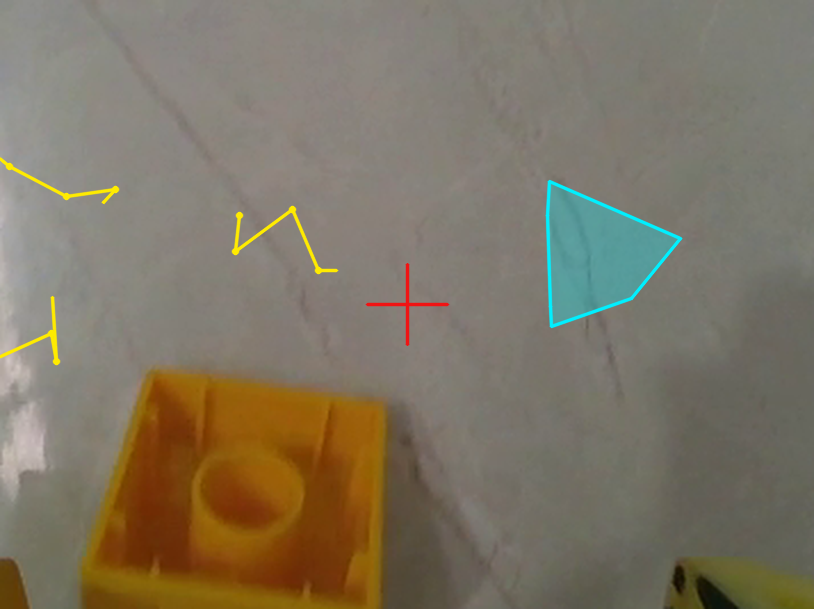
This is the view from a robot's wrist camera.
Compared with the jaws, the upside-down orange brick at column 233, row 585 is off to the left.
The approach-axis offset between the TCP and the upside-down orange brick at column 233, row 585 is 1 centimeter.
